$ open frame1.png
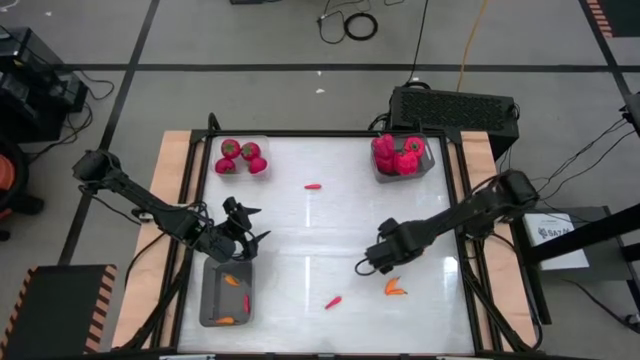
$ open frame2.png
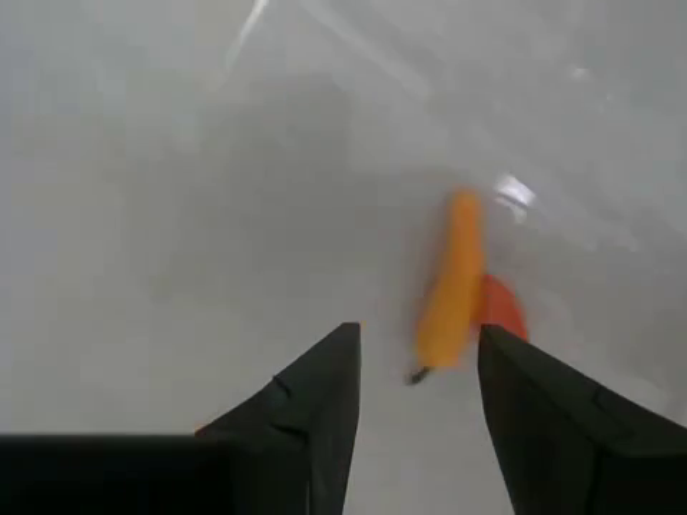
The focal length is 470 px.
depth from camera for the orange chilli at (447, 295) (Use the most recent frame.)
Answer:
15cm
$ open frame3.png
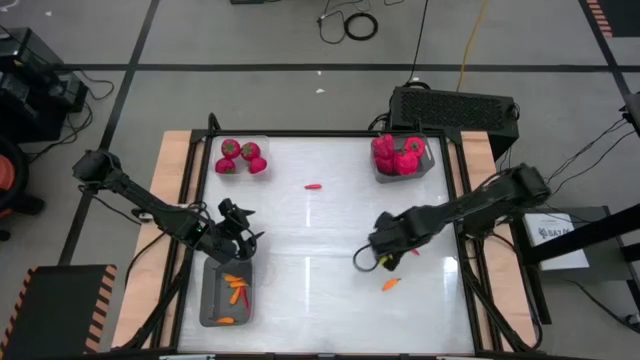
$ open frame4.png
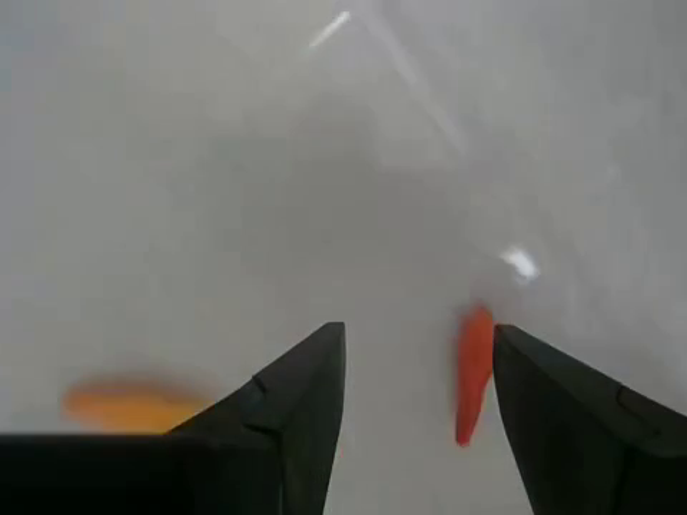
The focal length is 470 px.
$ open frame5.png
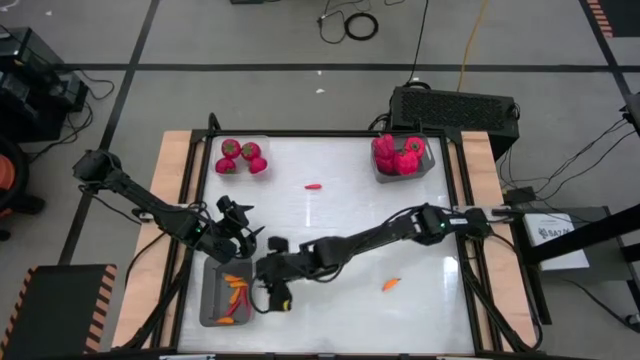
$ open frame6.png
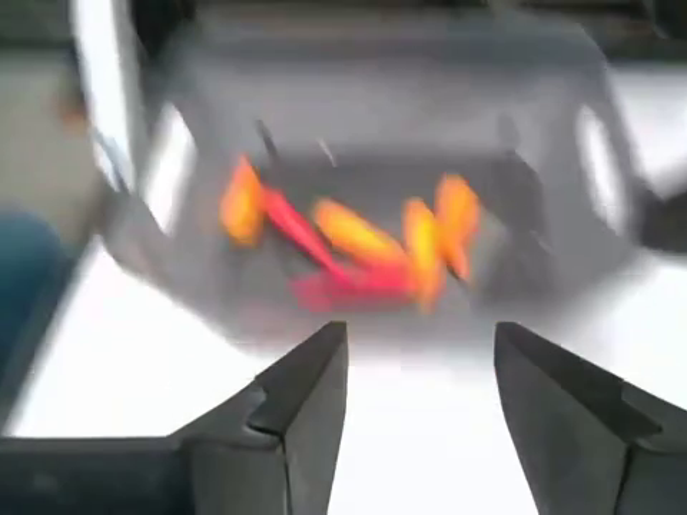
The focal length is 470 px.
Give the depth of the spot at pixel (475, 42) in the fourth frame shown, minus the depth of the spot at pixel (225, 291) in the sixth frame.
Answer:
-7cm
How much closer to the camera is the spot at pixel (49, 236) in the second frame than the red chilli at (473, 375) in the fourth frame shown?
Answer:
7cm
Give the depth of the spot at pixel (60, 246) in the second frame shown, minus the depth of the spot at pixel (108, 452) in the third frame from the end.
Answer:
10cm
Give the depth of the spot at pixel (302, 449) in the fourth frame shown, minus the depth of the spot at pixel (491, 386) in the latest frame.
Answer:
-14cm
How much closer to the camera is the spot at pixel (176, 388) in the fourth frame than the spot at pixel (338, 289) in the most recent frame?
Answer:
3cm
